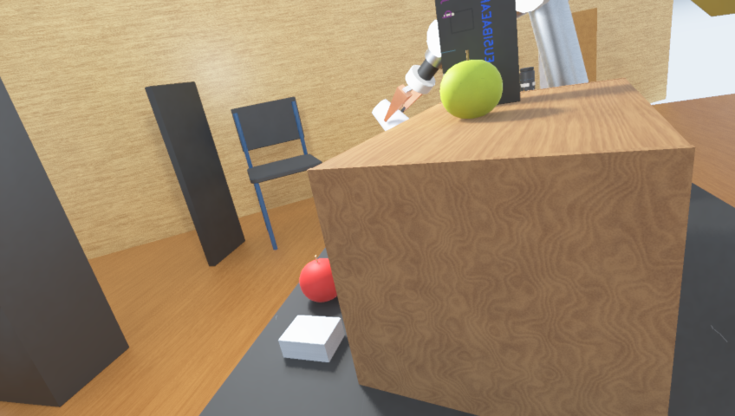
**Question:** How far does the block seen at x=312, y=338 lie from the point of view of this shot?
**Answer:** 43.3 centimetres

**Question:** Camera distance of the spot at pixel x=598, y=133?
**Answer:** 25.6 centimetres

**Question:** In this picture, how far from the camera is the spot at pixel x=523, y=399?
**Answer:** 30.4 centimetres

